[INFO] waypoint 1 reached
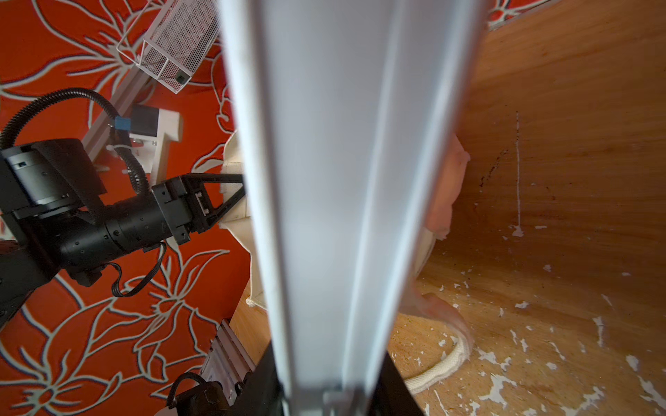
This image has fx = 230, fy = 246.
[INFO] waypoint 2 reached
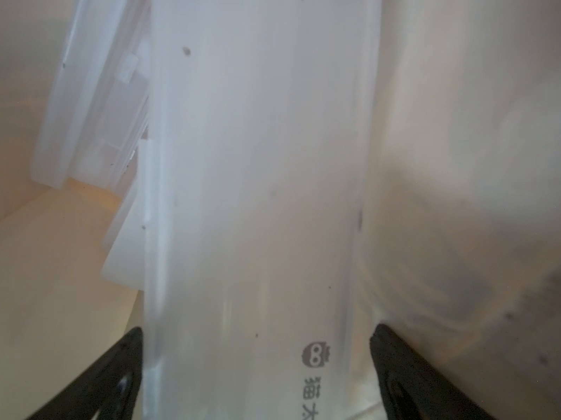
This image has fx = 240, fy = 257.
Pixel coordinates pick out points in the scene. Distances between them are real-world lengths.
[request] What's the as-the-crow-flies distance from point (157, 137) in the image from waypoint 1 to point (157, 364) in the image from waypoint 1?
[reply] 21.6 in
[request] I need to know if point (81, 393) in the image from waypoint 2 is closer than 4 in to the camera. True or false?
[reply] true
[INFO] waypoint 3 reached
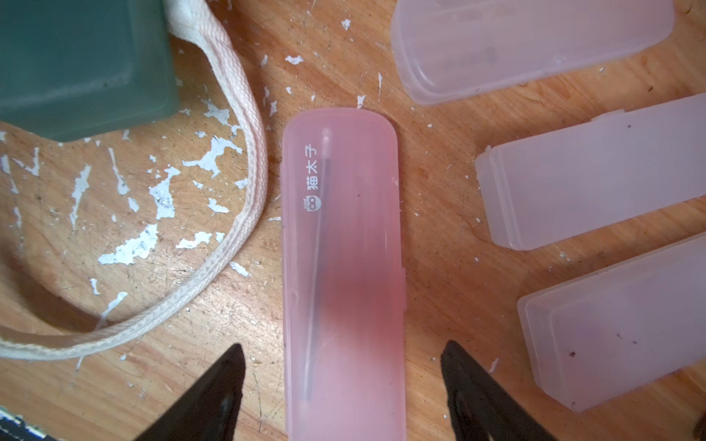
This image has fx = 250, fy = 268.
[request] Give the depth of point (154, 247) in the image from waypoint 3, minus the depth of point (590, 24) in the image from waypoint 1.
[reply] -6.2 in
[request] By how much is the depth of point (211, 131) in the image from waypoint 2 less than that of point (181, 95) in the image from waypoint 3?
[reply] 3.1 in
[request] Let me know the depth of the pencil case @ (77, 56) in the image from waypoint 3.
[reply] 3.8 in
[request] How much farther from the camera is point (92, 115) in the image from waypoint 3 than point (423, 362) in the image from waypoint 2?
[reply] 1.3 in
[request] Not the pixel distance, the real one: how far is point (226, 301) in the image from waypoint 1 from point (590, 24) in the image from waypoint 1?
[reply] 34.2 in
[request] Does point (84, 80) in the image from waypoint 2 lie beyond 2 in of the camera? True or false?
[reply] true
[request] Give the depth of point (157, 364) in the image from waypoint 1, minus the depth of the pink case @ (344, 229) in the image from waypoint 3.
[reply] 15.3 in
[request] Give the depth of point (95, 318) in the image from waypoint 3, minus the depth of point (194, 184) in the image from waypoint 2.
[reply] 2.8 in
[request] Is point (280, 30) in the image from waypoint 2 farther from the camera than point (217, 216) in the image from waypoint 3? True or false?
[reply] false
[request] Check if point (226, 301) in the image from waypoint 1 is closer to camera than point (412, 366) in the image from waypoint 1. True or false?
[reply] false
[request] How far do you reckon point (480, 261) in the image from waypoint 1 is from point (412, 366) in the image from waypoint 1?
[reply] 5.9 in
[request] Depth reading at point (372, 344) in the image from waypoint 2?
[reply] 4.1 in
